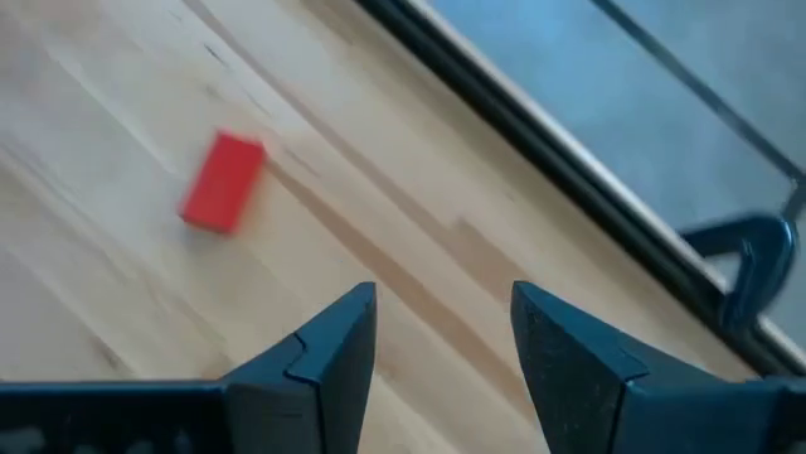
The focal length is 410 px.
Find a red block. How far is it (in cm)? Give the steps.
Location: (223, 183)
Edge pixels: (203, 228), (246, 136)
Size in pixels = √((246 − 203)² + (228 − 136)²) = 102 px
Actual size ≈ 6.4 cm
Depth = focal length × actual size / size in pixels = 410 × 6.4 / 102 = 25.7 cm
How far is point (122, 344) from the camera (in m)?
0.232
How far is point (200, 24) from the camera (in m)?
0.290
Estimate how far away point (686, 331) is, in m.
0.304
